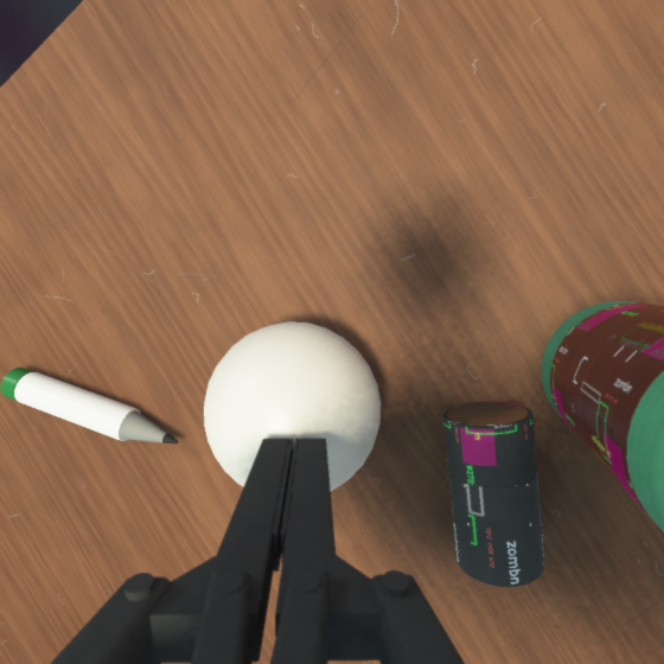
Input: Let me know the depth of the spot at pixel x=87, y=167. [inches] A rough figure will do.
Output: 9 inches
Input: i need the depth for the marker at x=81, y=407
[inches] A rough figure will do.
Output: 9 inches
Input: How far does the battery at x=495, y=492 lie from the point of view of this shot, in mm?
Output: 160 millimeters
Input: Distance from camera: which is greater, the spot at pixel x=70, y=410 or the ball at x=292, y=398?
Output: the spot at pixel x=70, y=410
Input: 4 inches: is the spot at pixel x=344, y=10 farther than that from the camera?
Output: yep
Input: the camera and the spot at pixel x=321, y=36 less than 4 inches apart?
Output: nope
